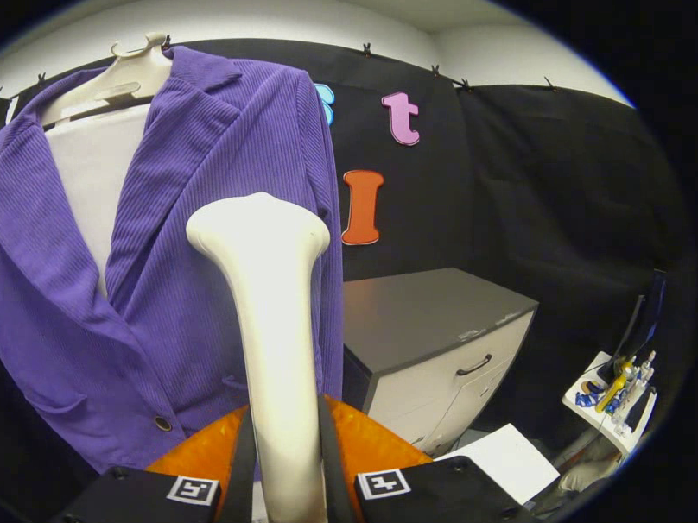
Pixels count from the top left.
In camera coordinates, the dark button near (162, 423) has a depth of 20.4 cm.
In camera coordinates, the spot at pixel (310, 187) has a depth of 26.9 cm.
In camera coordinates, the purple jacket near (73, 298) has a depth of 14.8 cm.
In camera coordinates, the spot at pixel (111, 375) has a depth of 18.1 cm.
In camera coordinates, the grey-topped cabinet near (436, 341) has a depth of 42.4 cm.
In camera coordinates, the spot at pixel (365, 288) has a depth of 63.4 cm.
